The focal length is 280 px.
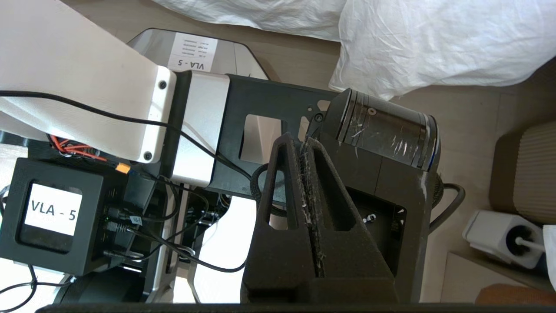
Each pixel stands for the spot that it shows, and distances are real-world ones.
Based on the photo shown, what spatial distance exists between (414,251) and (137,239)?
388 millimetres

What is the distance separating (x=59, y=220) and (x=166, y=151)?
15.5cm

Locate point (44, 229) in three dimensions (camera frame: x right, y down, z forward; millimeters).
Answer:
(-292, 93, 355)

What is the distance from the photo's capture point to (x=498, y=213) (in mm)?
713

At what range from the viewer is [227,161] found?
35.8cm

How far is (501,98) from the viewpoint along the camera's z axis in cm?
81.8

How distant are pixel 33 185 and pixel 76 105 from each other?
0.637ft

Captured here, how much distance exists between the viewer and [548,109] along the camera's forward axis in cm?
80.4

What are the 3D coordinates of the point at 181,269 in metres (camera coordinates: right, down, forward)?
(-0.216, 0.260, 0.642)

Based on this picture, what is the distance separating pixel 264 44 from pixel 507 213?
0.843 metres

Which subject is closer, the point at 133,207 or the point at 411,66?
the point at 133,207

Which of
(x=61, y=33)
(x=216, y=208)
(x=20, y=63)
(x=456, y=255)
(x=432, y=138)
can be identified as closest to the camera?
(x=432, y=138)

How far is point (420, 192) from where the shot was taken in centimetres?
17.5

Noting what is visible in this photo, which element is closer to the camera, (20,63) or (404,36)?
(20,63)

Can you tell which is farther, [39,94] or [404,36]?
[404,36]

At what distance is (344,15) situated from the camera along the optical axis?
48.9 centimetres

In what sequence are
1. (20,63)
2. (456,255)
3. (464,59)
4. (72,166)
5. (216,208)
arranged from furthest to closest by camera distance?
(456,255) > (216,208) > (464,59) > (72,166) > (20,63)

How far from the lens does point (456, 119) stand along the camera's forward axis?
0.827 m

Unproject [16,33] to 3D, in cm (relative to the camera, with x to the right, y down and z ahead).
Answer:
(-18.2, -8.6, 20.0)

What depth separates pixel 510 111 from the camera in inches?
32.03

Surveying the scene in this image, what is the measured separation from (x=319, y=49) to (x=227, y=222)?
1.975ft

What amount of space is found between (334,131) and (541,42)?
44.3 cm

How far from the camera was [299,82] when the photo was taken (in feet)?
2.889
